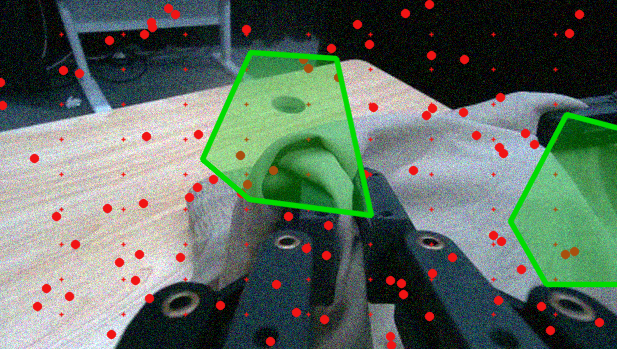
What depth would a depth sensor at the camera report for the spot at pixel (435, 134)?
15.2 centimetres.
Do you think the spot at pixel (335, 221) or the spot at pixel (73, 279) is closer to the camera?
The spot at pixel (335, 221).
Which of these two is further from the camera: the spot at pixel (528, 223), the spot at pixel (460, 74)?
The spot at pixel (460, 74).
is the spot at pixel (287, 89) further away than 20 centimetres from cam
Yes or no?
Yes.
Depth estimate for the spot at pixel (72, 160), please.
31.7 centimetres.
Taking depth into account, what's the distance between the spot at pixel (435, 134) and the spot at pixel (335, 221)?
9.3 centimetres.
